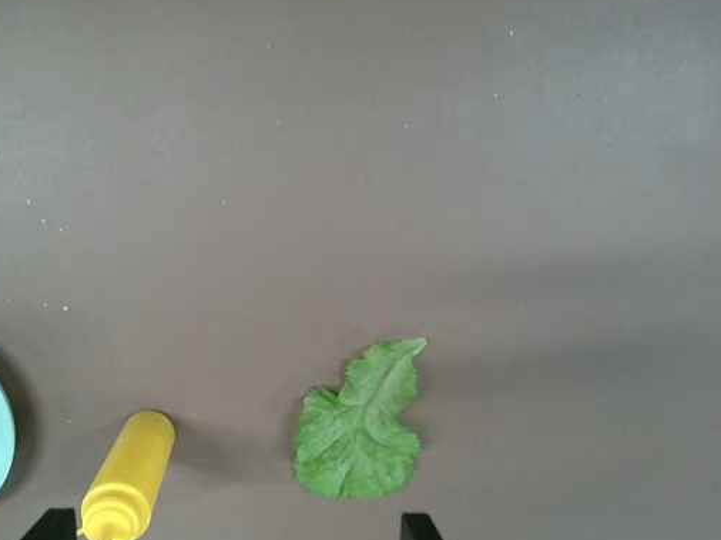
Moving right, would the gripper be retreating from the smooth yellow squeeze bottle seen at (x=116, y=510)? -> yes
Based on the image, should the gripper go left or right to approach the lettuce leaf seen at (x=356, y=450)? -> right
